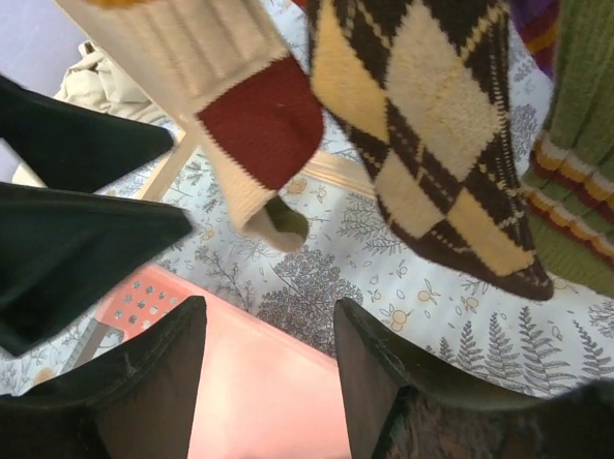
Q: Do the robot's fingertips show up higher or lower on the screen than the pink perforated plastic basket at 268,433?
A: higher
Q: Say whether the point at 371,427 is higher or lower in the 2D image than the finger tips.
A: lower
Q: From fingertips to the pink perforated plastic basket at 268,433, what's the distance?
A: 9.2 in
